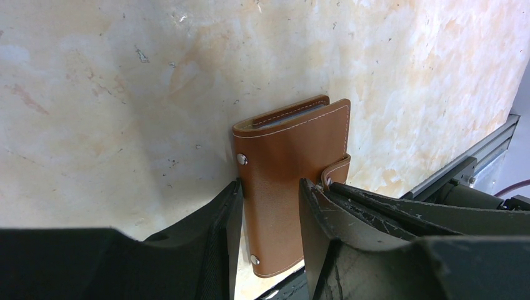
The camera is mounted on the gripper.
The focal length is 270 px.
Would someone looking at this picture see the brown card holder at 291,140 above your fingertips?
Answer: yes
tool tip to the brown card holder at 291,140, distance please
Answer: 2.8 cm
